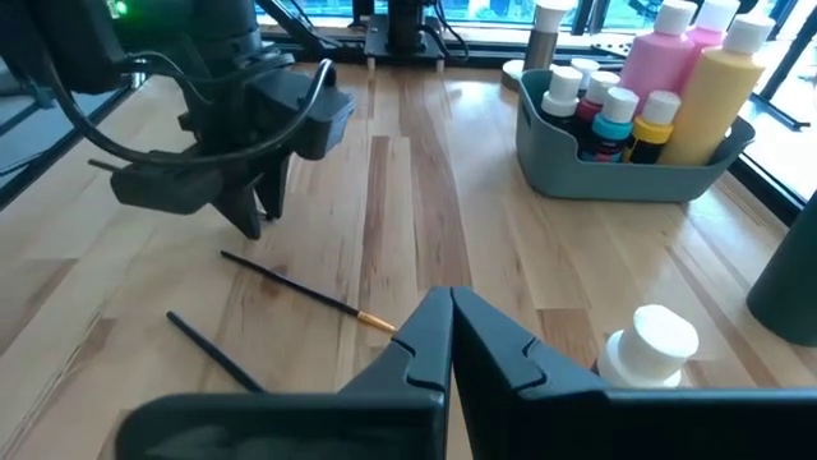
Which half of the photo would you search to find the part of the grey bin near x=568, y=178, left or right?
Right

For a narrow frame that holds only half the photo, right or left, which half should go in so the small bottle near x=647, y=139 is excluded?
Left

